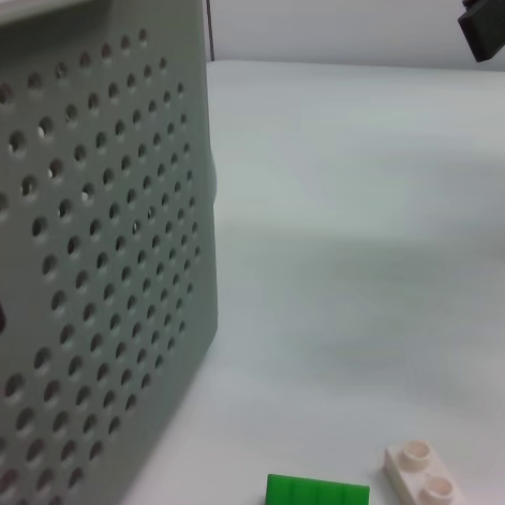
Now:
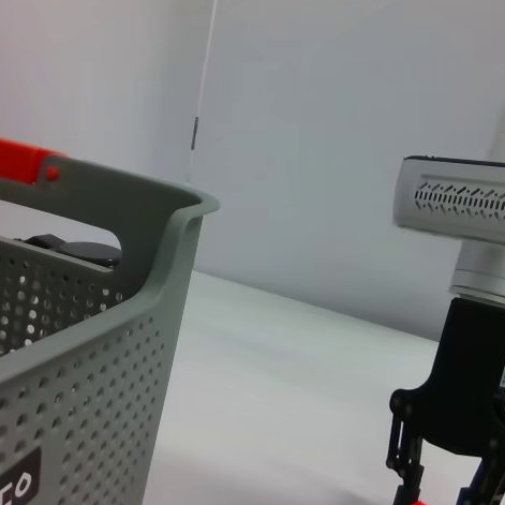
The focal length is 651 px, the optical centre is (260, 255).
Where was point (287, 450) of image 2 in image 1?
[393, 226]
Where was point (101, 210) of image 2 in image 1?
out of view
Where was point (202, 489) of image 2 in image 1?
[293, 289]
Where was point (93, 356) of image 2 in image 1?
[38, 85]
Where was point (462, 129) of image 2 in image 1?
out of view
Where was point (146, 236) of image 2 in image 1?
out of view
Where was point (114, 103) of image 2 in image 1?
out of view
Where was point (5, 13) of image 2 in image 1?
out of view
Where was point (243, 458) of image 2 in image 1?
[338, 245]
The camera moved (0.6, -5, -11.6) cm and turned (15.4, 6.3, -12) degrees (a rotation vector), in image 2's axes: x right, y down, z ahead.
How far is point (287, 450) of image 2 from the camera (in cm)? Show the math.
In image 1: (393, 226)
Lens distortion: small
With the camera's turn undone = (393, 226) rotated by (-15.4, -6.3, 12) degrees = (307, 423)
Parallax in y = 423 - 450 = -27 px
Pixels from centre = 423 - 255 = 168 px
Depth = (focal length * move down - pixels from centre * move ahead) / parallax = (651 * (-5) - 168 * (-11.6)) / (-27) = (-3255 - (-1948.8)) / (-27) = -1306.2 / (-27) = 48.4 cm
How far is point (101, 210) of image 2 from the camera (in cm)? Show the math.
In image 1: out of view, so can't triangulate
Depth by eye ≈ 39.3 cm
